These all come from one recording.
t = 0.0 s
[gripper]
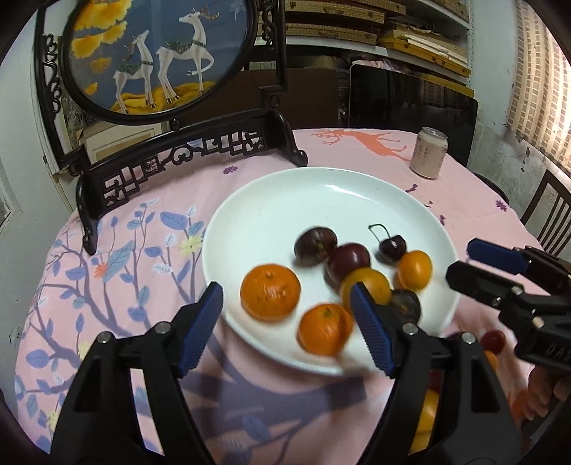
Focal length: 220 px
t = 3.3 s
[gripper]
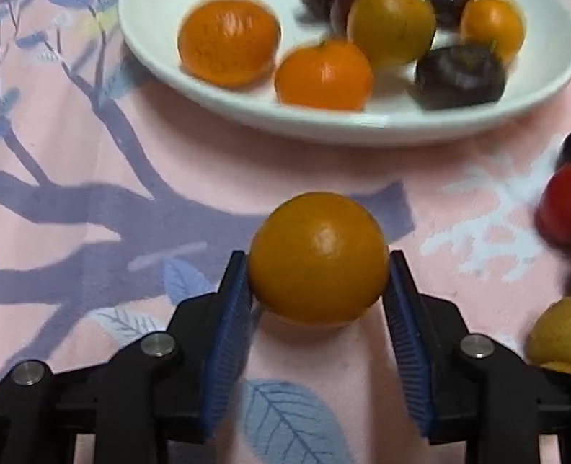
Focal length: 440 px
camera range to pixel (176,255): 15.5 centimetres
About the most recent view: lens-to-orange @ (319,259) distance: 10.5 centimetres
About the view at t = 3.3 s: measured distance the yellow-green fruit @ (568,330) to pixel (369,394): 6.4 centimetres
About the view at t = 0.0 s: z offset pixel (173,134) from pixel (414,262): 11.5 centimetres
